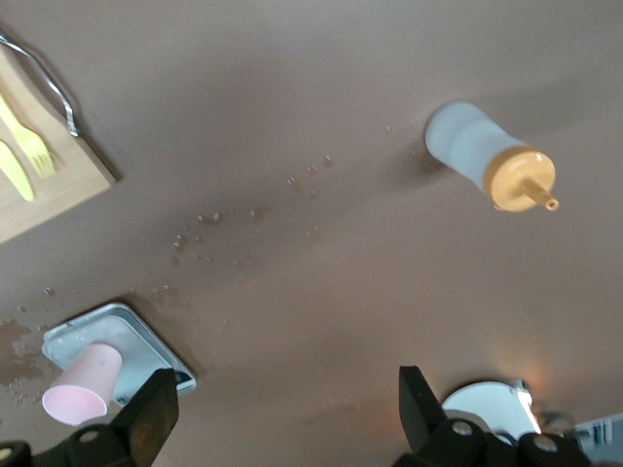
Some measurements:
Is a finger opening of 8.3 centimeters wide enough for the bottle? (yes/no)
Yes.
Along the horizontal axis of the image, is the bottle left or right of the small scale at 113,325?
Right.
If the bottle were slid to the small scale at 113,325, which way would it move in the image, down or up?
Down.
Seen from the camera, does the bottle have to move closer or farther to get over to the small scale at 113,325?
Farther.
